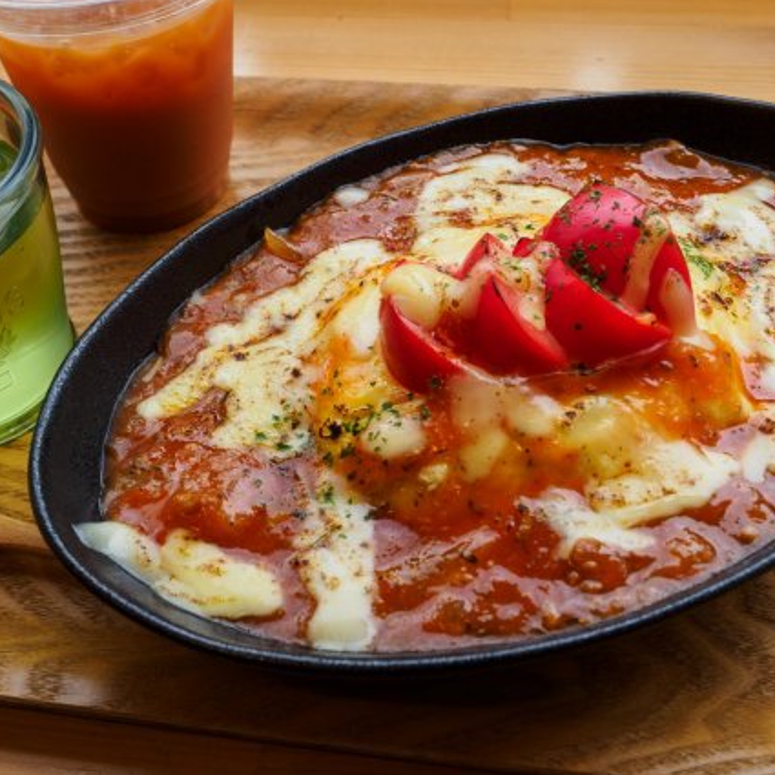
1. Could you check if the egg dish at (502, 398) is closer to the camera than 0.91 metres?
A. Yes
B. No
A
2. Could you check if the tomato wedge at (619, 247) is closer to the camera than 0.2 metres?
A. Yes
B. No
B
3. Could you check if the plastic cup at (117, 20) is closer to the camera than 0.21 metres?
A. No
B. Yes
A
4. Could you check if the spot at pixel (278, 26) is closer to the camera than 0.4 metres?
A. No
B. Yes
A
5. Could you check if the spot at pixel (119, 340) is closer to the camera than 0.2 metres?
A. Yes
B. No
B
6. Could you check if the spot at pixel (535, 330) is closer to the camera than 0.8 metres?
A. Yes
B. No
A
